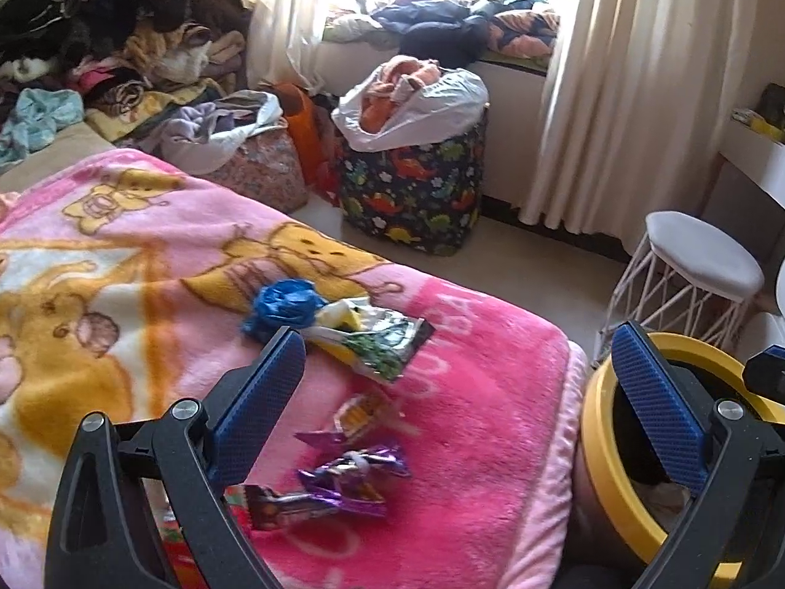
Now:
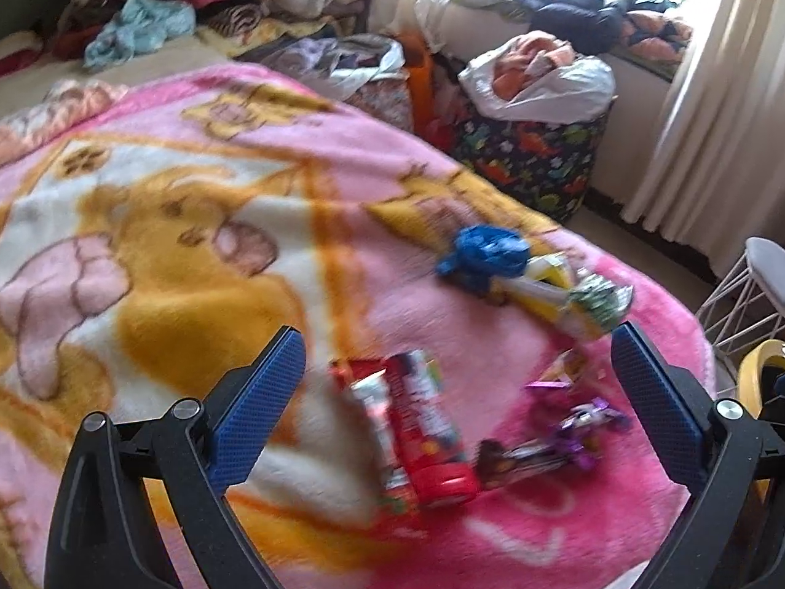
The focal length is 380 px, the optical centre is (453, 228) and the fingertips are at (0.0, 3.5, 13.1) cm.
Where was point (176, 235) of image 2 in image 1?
[52, 329]
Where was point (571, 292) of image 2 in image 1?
[347, 337]
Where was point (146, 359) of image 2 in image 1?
[34, 432]
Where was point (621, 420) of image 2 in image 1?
[394, 465]
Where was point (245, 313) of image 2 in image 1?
[89, 390]
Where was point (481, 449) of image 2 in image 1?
[247, 494]
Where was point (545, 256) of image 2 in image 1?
[344, 300]
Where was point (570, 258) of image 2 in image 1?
[380, 295]
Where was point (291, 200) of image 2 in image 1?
[131, 284]
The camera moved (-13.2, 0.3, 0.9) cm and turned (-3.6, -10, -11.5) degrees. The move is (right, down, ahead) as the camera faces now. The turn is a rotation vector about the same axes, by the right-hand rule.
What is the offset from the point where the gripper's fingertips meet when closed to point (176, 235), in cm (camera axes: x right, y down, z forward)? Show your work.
Match in image 1: (52, 329)
Lens distortion: too large to triangulate
Estimated depth ≈ 25.7 cm
Right of the camera ≈ -23.3 cm
Down from the camera ≈ 0.6 cm
Offset = (right, down, depth) − fingertips = (-23.3, 0.6, 25.7) − (0.0, 3.5, 13.1) = (-23.3, -2.9, 12.6) cm
Between the fingers? no
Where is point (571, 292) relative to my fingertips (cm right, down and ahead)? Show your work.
Match in image 1: (347, 337)
Lens distortion: too large to triangulate
Estimated depth ≈ 26.6 cm
Right of the camera ≈ 8.7 cm
Down from the camera ≈ 4.8 cm
Offset = (right, down, depth) − fingertips = (8.7, 4.8, 26.6) − (0.0, 3.5, 13.1) = (8.7, 1.3, 13.5) cm
Between the fingers? no
